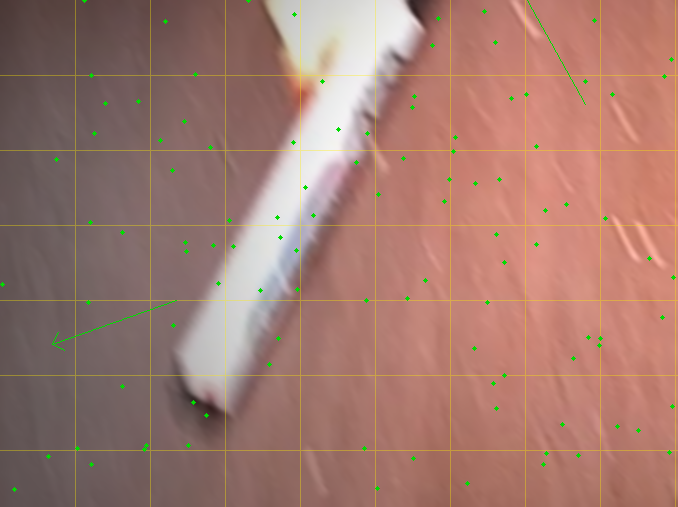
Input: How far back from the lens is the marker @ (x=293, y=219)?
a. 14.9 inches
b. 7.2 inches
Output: b.
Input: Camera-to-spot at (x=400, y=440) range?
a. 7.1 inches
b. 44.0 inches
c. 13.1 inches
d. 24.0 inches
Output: a.
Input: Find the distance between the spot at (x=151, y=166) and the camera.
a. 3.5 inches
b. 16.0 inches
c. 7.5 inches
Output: c.
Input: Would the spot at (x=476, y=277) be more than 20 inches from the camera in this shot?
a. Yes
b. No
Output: b.
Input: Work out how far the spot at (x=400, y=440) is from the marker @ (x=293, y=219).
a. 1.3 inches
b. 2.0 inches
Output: b.
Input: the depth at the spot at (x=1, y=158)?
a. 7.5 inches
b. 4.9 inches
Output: a.
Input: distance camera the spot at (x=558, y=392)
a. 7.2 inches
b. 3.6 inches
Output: a.
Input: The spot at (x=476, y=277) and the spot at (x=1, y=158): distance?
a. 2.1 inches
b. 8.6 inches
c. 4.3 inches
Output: c.
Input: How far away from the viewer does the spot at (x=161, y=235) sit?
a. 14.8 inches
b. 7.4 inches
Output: b.
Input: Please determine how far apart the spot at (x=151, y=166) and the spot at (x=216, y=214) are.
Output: 0.7 inches
